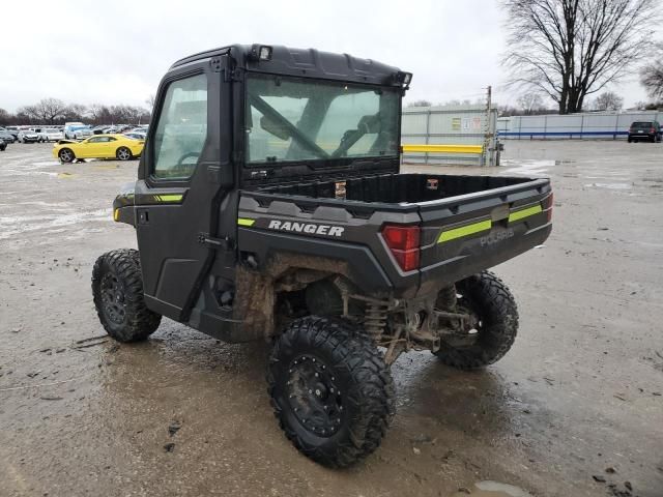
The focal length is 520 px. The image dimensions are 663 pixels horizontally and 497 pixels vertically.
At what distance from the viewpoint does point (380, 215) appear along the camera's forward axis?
8.14ft

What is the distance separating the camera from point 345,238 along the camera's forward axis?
259 centimetres

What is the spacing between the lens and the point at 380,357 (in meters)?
2.77

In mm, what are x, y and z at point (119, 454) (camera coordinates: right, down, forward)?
(-1218, 1182, 3012)

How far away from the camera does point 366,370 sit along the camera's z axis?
8.84 ft

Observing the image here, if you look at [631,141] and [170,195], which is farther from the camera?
[631,141]

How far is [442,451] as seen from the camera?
302 cm

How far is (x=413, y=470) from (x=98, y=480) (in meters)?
1.69

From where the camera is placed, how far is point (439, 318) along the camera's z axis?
12.6ft

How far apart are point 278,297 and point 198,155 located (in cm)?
106

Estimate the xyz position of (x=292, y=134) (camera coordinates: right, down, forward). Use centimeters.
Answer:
(-26, -76, 346)

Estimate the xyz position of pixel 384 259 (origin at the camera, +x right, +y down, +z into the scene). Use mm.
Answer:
(252, 51, 2479)

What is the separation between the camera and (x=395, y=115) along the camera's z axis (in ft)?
13.6

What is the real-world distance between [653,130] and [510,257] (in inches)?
1590

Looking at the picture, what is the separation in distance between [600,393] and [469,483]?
56.3 inches

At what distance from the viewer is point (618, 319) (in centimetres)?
489

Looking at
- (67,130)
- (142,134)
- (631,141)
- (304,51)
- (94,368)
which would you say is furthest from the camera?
(67,130)

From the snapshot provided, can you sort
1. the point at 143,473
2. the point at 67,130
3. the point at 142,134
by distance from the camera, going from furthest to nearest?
1. the point at 67,130
2. the point at 142,134
3. the point at 143,473

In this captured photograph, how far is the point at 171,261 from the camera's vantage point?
3684 mm

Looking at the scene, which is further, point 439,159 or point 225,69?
point 439,159

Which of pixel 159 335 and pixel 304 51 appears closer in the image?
pixel 304 51

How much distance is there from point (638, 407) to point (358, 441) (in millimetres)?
1997

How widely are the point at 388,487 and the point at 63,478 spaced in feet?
5.69
